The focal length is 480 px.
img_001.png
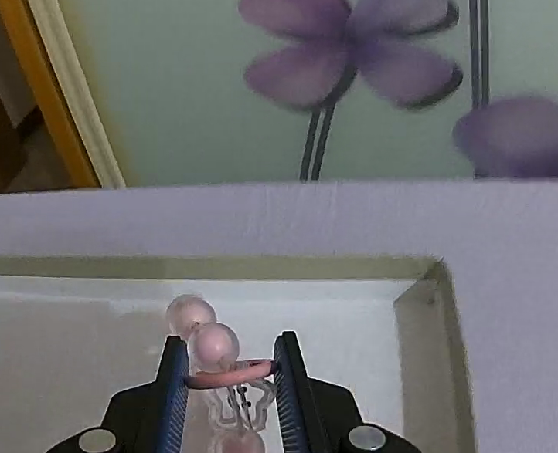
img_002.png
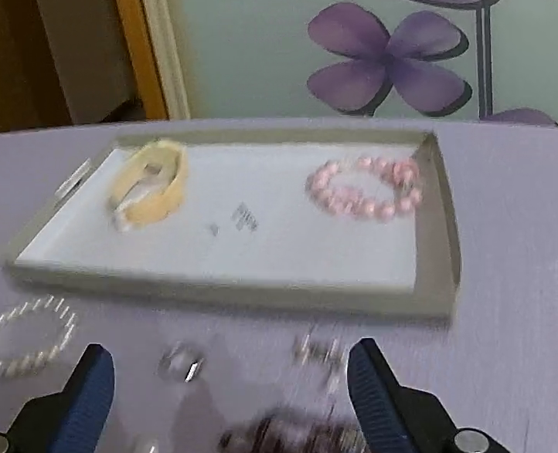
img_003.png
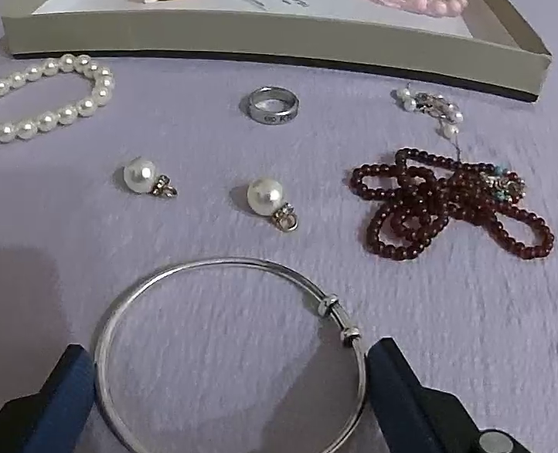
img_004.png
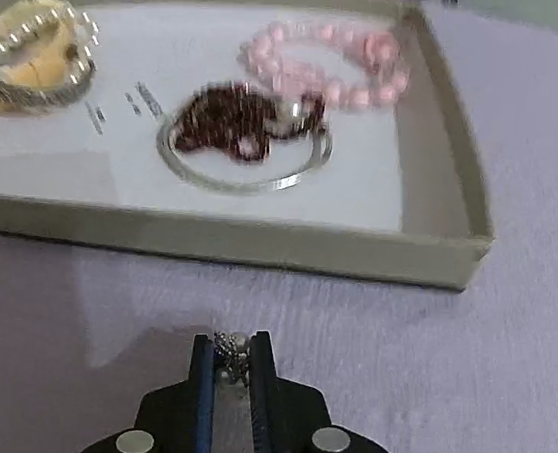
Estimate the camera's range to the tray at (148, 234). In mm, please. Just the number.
149
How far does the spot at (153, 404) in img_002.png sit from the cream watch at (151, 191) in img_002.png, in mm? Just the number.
180
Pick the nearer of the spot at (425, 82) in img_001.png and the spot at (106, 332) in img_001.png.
spot at (106, 332) in img_001.png
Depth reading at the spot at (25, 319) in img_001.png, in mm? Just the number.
231
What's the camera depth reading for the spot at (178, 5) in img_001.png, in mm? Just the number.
540
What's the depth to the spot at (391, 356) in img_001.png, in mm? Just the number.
192
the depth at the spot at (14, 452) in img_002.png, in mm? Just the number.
67
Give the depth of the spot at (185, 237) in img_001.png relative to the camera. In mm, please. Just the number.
271
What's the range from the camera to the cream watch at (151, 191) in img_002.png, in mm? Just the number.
355
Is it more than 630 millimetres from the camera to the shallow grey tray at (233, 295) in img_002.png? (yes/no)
No
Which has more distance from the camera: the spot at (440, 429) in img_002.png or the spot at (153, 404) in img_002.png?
spot at (153, 404) in img_002.png
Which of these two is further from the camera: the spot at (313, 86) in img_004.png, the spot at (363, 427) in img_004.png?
spot at (313, 86) in img_004.png
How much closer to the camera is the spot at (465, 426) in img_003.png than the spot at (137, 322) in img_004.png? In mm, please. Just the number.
66
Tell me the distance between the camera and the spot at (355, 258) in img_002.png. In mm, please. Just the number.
299
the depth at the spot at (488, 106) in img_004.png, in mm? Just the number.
238
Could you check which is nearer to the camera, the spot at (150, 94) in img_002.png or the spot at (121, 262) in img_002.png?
spot at (121, 262) in img_002.png
